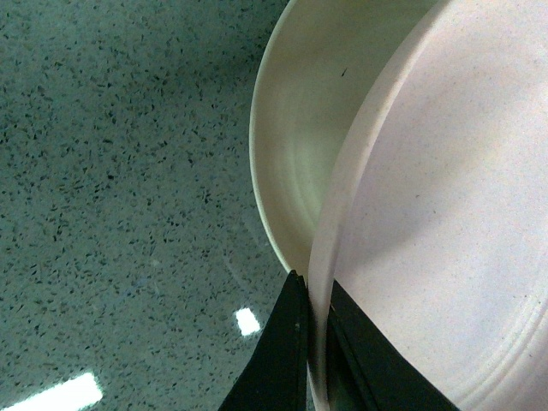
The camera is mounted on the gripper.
how far is the beige plate at (300, 128) from the surface at (121, 155) in real life
(in cm) Leave out the unit.
9.2
How far does the surface at (180, 142) lie from the point of view of this shot (cm)? Leave out the unit.
17.4
What's the z-distance of the beige plate at (300, 128) from the camera (cm)? Leave out the unit.
18.3
